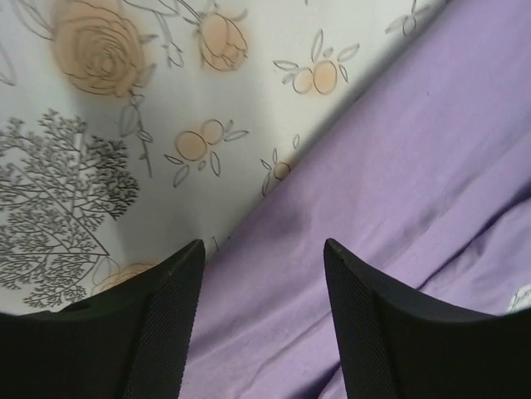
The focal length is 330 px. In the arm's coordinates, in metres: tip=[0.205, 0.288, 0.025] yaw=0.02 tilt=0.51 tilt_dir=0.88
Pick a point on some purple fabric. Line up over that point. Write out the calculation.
Purple fabric: pixel (406, 182)
Going straight down, the gripper lands at: (255, 233)
Gap right in the picture ≈ 0.086 m
Gap up in the picture ≈ 0.014 m
Picture right, in the arm's axes = (cos(yaw), sin(yaw)) = (cos(0.02), sin(0.02)) = (1.000, 0.020)
Picture up, in the arm's axes = (-sin(yaw), cos(yaw)) = (-0.020, 1.000)
Move = gap right × picture right + gap up × picture up = 0.086 × (1.000, 0.020) + 0.014 × (-0.020, 1.000) = (0.086, 0.016) m
Goal = tip + move = (0.205, 0.288) + (0.086, 0.016) = (0.291, 0.304) m
Length of the move = √(0.086² + 0.016²) = 0.087 m
Lined up already (within 0.02 m)? 0.087 ≥ 0.02, so no
